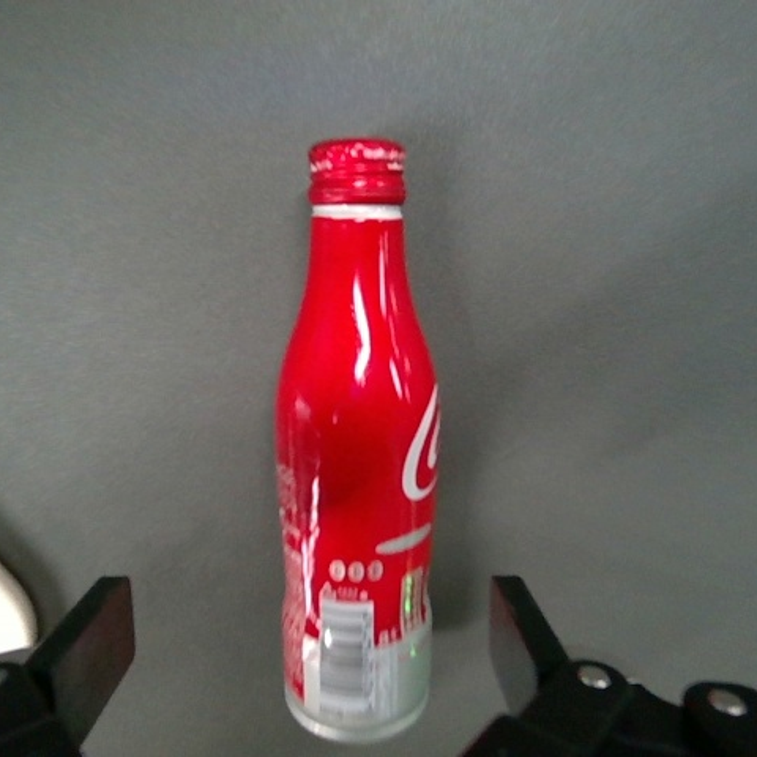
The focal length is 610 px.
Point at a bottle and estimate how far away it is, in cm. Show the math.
Position in the image: (358, 410)
Edges: (276, 440), (437, 440)
Span in pixels = 437 − 276 = 161 px
Real span ≈ 4.6 cm
Depth = focal length × real span / span in pixels = 610 × 4.6 / 161 = 17.4 cm
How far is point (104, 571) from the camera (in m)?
0.230
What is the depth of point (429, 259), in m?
0.201
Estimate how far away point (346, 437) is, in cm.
16.3
